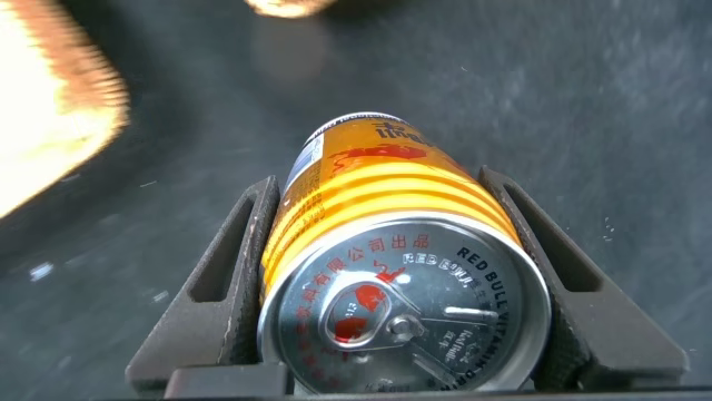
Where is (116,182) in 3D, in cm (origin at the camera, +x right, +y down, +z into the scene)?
(-11.9, -0.9, 18.3)

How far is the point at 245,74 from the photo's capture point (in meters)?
0.188

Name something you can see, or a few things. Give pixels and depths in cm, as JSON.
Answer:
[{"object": "can", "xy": [396, 256], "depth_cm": 7.2}]

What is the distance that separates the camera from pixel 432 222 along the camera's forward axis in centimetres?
6.9

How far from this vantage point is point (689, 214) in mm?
276

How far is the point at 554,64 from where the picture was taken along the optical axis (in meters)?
0.228

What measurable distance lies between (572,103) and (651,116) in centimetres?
6.9

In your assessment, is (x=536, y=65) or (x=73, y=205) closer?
(x=73, y=205)

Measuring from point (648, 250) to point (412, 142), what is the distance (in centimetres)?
28.1

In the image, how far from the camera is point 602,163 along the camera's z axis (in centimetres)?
24.9

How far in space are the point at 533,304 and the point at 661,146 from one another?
270mm

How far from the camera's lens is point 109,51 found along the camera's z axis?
0.173 m

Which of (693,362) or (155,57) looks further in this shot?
(693,362)

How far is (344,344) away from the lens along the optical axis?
0.257 ft

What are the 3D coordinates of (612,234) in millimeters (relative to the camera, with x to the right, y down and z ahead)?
(194, 26, 262)

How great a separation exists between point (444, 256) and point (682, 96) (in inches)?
11.75

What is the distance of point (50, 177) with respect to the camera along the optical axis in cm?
17.0
